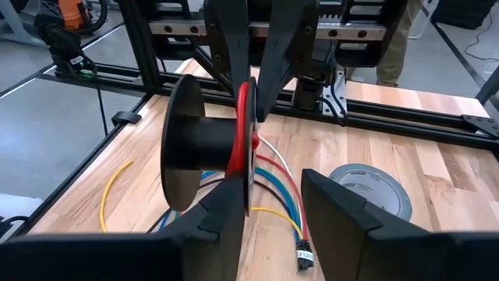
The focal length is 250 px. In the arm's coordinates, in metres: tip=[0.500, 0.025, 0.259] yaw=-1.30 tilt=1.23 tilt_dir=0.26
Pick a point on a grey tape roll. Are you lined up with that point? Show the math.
Grey tape roll: at (366, 190)
Going straight down, the gripper lands: below the image
Gap right in the image: about 0.164 m
Gap up in the image: about 0.158 m
Image right, in the arm's axes = (cos(yaw), sin(yaw)) = (cos(-1.30), sin(-1.30)) = (0.267, -0.964)
Image up, in the arm's axes = (-sin(yaw), cos(yaw)) = (0.964, 0.267)
Move = gap right * image right + gap up * image up = 0.164 * (0.267, -0.964) + 0.158 * (0.964, 0.267) = (0.196, -0.116) m
New position = tip + move = (0.500, 0.025) + (0.196, -0.116) = (0.696, -0.091) m
Length of the move = sqrt(0.196^2 + (-0.116)^2) = 0.228 m
Lined up (within 0.02 m)? 0.228 >= 0.02, so no
